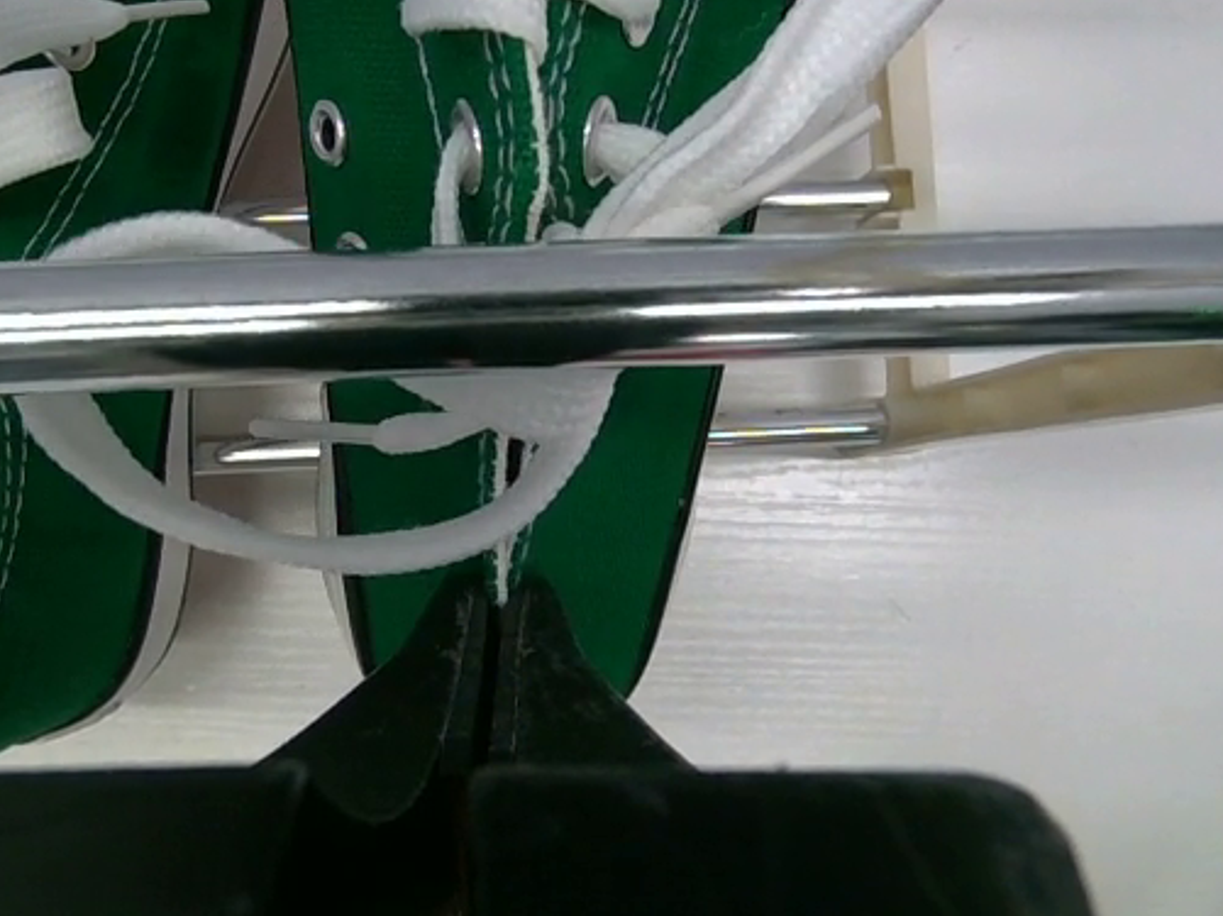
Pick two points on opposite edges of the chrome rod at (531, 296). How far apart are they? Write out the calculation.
Actual span ~ 1.1 cm
Endpoints: (529, 247), (534, 364)
Apparent span = sqrt((534 - 529)**2 + (364 - 247)**2) = 117 px
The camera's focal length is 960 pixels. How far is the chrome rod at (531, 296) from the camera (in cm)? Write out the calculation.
Distance = focal length * actual span / apparent span = 960 * 1.1 / 117 = 9.0 cm
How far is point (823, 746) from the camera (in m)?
0.26
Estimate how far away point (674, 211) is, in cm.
11.1
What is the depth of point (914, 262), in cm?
9.2
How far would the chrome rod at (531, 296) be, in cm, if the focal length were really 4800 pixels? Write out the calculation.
Distance = focal length * actual span / apparent span = 4800 * 1.1 / 117 = 45.1 cm
